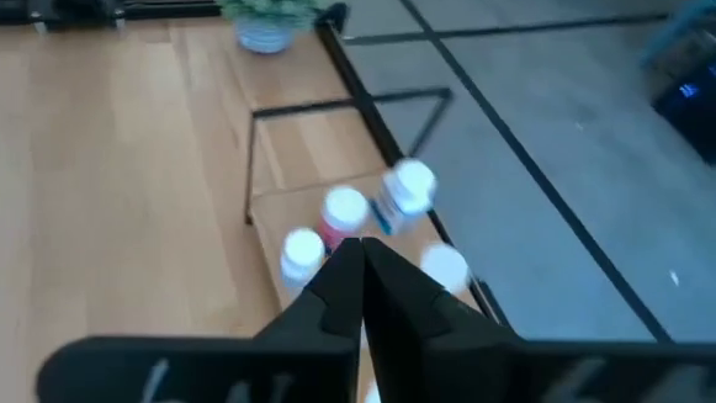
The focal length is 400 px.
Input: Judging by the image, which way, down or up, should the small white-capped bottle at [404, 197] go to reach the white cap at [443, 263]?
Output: down
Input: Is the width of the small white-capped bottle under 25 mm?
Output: no
